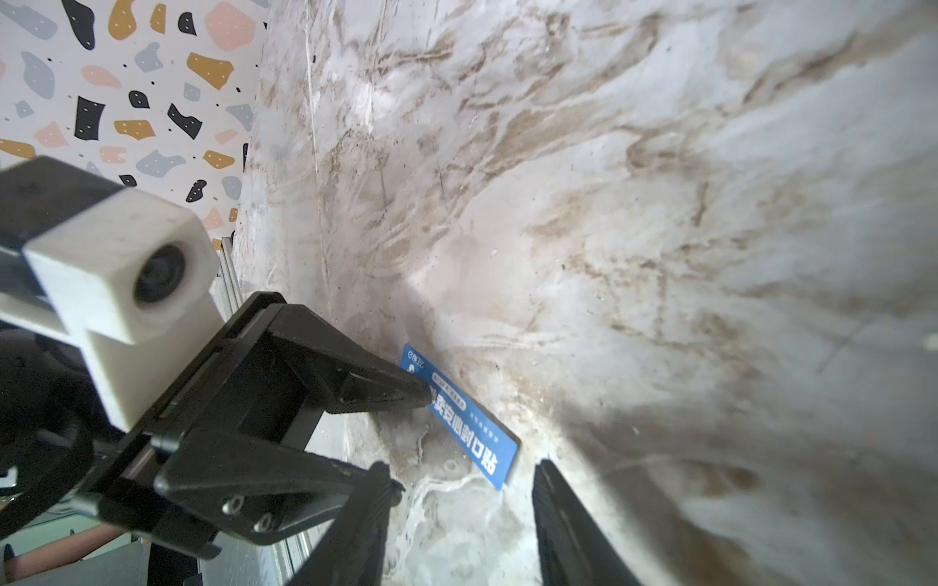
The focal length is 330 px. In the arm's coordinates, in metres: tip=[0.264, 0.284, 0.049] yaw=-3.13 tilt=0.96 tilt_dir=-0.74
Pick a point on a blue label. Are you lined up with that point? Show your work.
Blue label: at (480, 436)
Going straight down, the gripper lands at: (531, 451)
Offset right in the picture ≈ -0.023 m
Offset up in the picture ≈ 0.000 m
Picture right, in the arm's axes = (cos(yaw), sin(yaw)) = (cos(-3.13), sin(-3.13)) = (-1.000, -0.012)
Picture up, in the arm's axes = (-sin(yaw), cos(yaw)) = (0.012, -1.000)
Move = offset right × picture right + offset up × picture up = -0.023 × (-1.000, -0.012) + 0.000 × (0.012, -1.000) = (0.023, 0.000) m
Goal = tip + move = (0.264, 0.284) + (0.023, 0.000) = (0.287, 0.284) m
Length of the move = √(0.023² + 0.000²) = 0.023 m
Lined up (within 0.02 m)? 0.023 ≥ 0.02, so no
